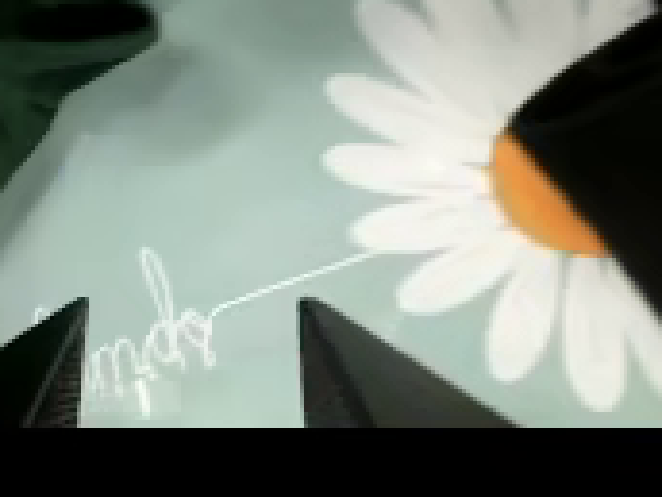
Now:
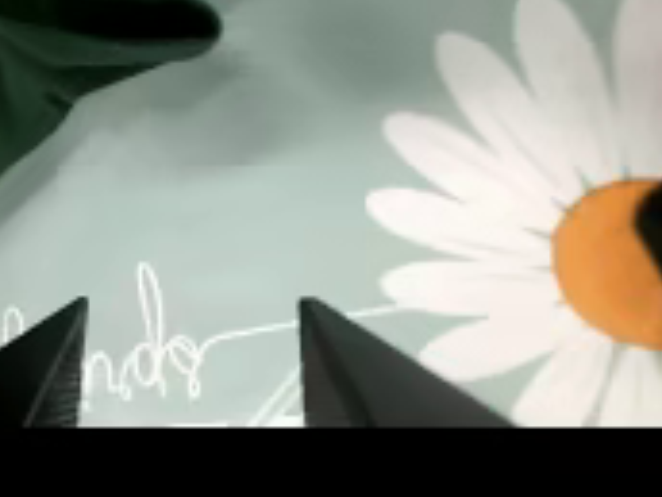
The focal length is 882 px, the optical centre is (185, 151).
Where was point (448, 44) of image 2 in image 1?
[367, 7]
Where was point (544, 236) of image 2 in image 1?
[481, 167]
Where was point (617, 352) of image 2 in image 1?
[566, 263]
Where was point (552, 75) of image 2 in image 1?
[458, 19]
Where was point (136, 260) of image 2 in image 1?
[139, 246]
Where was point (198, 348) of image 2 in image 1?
[206, 320]
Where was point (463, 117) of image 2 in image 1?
[391, 70]
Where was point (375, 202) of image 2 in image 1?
[331, 160]
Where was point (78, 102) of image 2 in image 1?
[60, 106]
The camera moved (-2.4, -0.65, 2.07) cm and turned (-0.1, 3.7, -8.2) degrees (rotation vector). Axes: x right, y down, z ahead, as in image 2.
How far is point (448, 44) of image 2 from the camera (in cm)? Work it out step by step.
In image 1: (367, 7)
Lens distortion: small
With the camera's turn undone = (367, 7) rotated by (0.1, -3.7, 8.2) degrees = (327, 30)
Disparity in x = 327 − 448 = -121 px
Pixels from centre = 327 − 185 = 142 px
Depth = (focal length × move right − pixels from centre × move ahead) ÷ disparity = (882 × (-2.4) − 142 × 2.07) ÷ (-121) = (-2116.8 − 293.94) ÷ (-121) = -2410.74 ÷ (-121) = 19.9 cm
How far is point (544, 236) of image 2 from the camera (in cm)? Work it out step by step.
In image 1: (481, 167)
Lens distortion: small
With the camera's turn undone = (481, 167) rotated by (0.1, -3.7, 8.2) degrees = (414, 202)
Disparity in x = 414 − 544 = -130 px
Pixels from centre = 414 − 185 = 229 px
Depth = (focal length × move right − pixels from centre × move ahead) ÷ disparity = (882 × (-2.4) − 229 × 2.07) ÷ (-130) = (-2116.8 − 474.03) ÷ (-130) = -2590.83 ÷ (-130) = 19.9 cm
